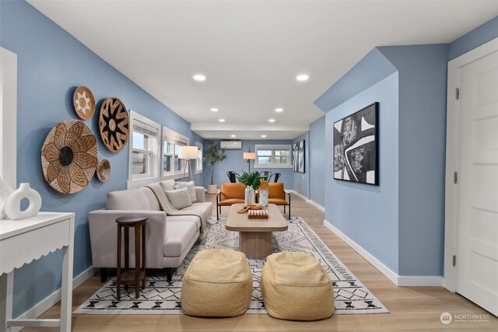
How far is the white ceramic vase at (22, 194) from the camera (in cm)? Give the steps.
Endpoints: (5, 202), (42, 202)
Physical span: about 22.6 cm
Span in pixels = 42 - 5 = 37 px
Focal length: about 250 px
Distance = focal length * physical span / span in pixels = 250 * 22.6 / 37 = 152.7 cm
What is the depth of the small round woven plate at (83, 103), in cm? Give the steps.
Endpoints: (83, 86), (83, 120)
Physical span: about 34.9 cm
Span in pixels = 120 - 86 = 34 px
Distance = focal length * physical span / span in pixels = 250 * 34.9 / 34 = 256.6 cm
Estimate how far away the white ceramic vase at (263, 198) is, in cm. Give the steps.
Endpoints: (263, 188), (263, 207)
Physical span: about 30.5 cm
Span in pixels = 207 - 188 = 19 px
Distance = focal length * physical span / span in pixels = 250 * 30.5 / 19 = 401.3 cm
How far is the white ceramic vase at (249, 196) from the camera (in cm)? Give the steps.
Endpoints: (249, 185), (249, 205)
Physical span: about 30.7 cm
Span in pixels = 205 - 185 = 20 px
Distance = focal length * physical span / span in pixels = 250 * 30.7 / 20 = 383.8 cm
